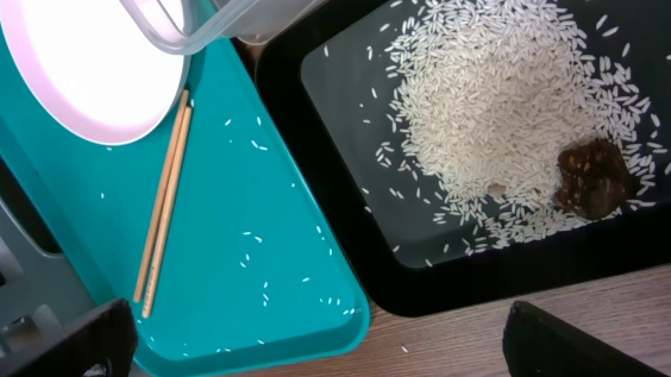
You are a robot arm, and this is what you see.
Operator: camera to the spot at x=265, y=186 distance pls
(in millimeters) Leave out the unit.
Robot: 291
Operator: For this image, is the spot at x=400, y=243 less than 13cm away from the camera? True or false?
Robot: False
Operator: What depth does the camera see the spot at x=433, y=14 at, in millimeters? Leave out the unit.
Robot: 213
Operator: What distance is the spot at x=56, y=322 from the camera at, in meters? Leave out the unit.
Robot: 0.371
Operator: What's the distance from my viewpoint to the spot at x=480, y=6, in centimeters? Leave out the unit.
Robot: 20.4
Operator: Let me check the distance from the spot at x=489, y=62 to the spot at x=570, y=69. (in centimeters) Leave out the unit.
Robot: 3.9
